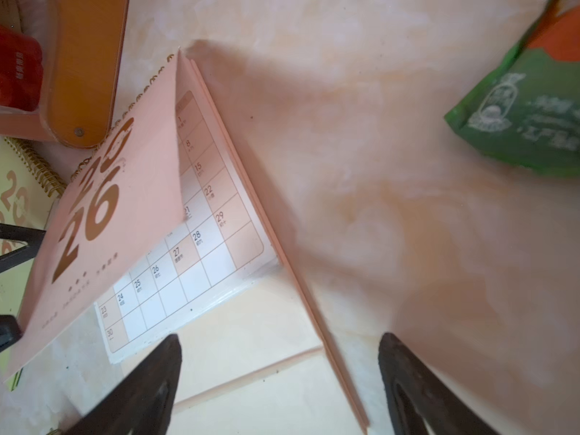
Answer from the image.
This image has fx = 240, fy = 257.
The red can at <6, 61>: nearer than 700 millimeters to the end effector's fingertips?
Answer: yes
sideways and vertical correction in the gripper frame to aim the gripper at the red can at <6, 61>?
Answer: 241 millimeters left, then 103 millimeters up
